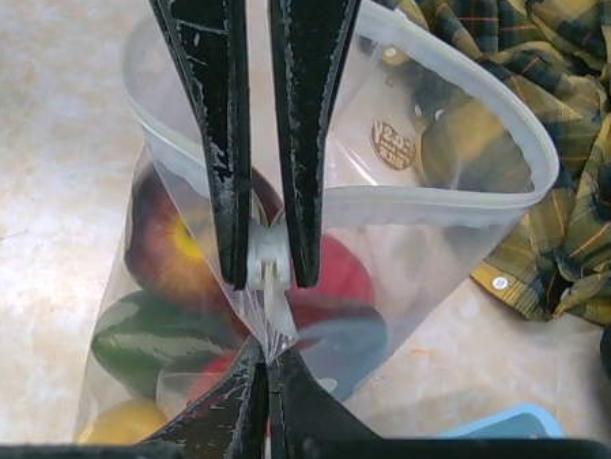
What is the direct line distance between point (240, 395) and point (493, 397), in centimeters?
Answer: Best guess: 36.9 centimeters.
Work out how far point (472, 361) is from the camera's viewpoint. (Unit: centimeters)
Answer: The camera is 42.5 centimeters from point (472, 361).
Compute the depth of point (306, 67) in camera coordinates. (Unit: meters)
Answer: Point (306, 67) sits about 0.093 meters away.
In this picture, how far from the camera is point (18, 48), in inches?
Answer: Depth: 18.3 inches.
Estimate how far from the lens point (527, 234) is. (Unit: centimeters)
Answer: 47.4 centimeters from the camera.
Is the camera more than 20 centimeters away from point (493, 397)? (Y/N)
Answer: Y
